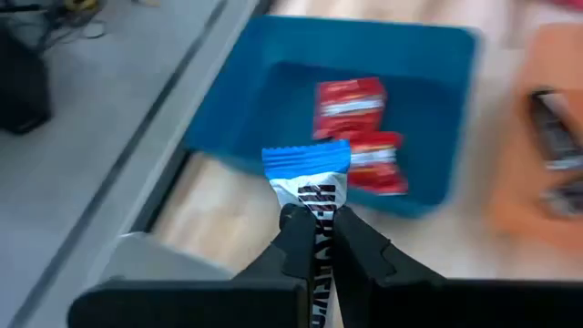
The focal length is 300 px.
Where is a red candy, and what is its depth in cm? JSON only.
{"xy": [352, 98], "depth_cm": 33.5}
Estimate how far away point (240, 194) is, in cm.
33.7
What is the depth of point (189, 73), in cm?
170.2
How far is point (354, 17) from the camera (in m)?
0.409
